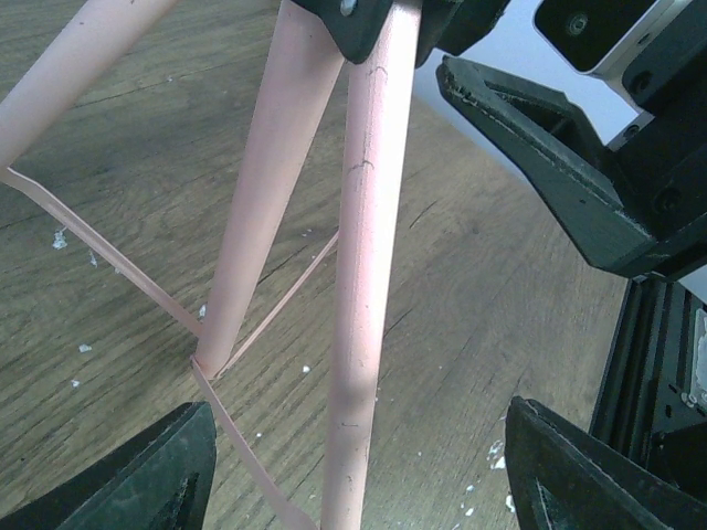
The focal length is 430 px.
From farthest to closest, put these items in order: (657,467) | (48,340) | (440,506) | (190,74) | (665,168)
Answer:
1. (190,74)
2. (657,467)
3. (440,506)
4. (48,340)
5. (665,168)

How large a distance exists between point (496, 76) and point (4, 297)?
1.014 feet

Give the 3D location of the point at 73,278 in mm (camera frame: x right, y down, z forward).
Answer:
(-195, 7, 293)

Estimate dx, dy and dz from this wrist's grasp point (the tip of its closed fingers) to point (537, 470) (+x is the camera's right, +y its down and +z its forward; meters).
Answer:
(0.032, 0.003, -0.016)

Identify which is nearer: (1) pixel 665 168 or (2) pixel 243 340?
(1) pixel 665 168

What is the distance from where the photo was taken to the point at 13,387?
0.805ft

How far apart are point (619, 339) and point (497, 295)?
0.165m

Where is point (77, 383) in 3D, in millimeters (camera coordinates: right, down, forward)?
(-169, 69, 258)

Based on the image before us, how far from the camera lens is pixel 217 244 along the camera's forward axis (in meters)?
0.353

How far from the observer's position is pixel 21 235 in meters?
0.296

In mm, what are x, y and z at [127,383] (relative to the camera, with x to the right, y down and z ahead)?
(-144, 72, 269)

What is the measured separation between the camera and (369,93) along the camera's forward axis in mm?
97

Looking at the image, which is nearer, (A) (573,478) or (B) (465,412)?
(A) (573,478)

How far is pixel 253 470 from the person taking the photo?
26.0 cm

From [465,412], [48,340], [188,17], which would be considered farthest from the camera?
[188,17]

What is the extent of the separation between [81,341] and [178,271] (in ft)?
0.265

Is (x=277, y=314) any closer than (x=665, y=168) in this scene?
No

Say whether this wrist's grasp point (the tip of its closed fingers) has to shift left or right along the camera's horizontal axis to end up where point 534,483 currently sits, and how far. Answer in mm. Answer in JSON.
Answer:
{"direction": "right", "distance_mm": 33}

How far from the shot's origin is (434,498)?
0.986 ft

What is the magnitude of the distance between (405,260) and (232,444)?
9.13 inches

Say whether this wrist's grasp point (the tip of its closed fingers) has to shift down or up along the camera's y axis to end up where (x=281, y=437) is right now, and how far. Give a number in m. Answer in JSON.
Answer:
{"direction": "down", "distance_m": 0.077}

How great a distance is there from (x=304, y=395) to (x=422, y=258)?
19.2cm

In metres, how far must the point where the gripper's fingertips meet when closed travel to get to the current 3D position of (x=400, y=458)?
0.237

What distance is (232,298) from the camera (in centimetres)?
20.3

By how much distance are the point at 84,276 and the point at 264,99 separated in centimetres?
23.2

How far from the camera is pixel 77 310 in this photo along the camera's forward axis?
28.2 centimetres

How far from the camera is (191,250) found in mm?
341
